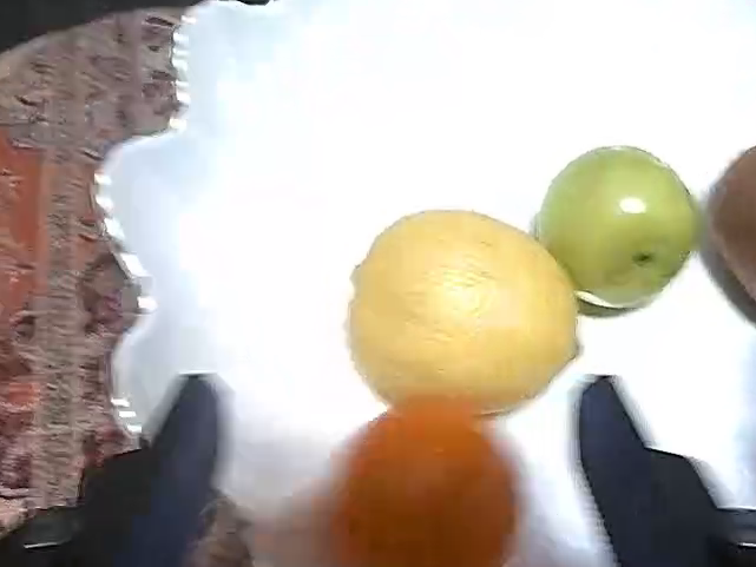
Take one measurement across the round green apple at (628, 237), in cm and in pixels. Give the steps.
Actual size ≈ 4.8 cm
Endpoints: (574, 159), (665, 289)
Size in the image = √((665 − 574)² + (289 − 159)²) = 159 px
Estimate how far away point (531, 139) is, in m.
0.27
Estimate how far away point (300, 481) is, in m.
0.17
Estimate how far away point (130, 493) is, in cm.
8.1
